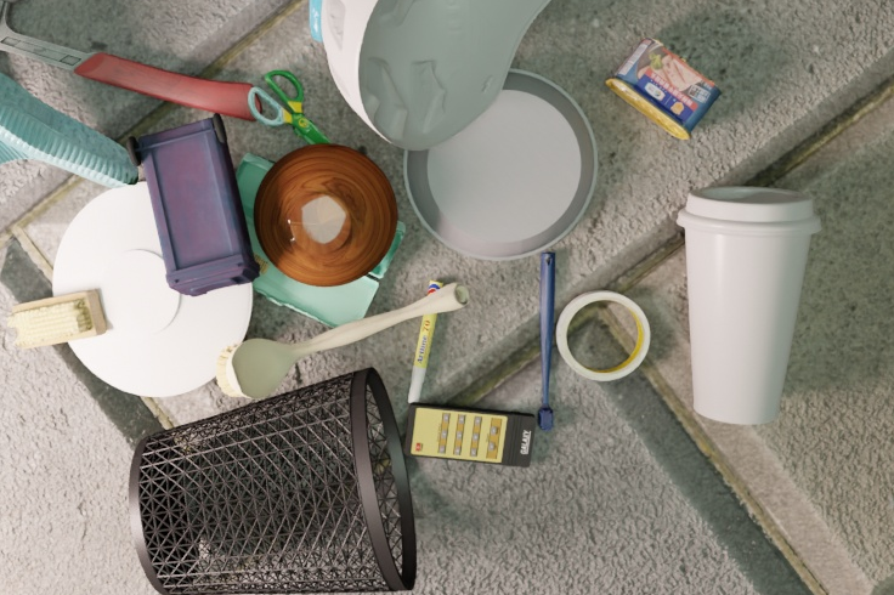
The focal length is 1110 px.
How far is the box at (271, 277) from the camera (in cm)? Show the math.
Opposite edges: (235, 172), (397, 249)
Actual span across the view ≈ 18.7 cm
Span in the image = sqrt((397 - 235)^2 + (249 - 172)^2) = 179 px
Depth = focal length * actual span / span in the image = 1110 * 18.7 / 179 = 116.0 cm
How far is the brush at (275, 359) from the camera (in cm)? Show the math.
Opposite edges: (217, 383), (463, 286)
Actual span across the view ≈ 26.9 cm
Span in the image = sqrt((463 - 217)^2 + (383 - 286)^2) = 264 px
Depth = focal length * actual span / span in the image = 1110 * 26.9 / 264 = 113.1 cm
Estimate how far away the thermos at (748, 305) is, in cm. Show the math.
Opposite edges: (748, 186), (748, 424)
Actual span across the view ≈ 23.7 cm
Span in the image = 424 - 186 = 238 px
Depth = focal length * actual span / span in the image = 1110 * 23.7 / 238 = 110.5 cm
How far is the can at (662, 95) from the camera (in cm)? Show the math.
Opposite edges: (626, 59), (704, 116)
Actual span across the view ≈ 9.7 cm
Span in the image = sqrt((704 - 626)^2 + (116 - 59)^2) = 97 px
Depth = focal length * actual span / span in the image = 1110 * 9.7 / 97 = 111.0 cm
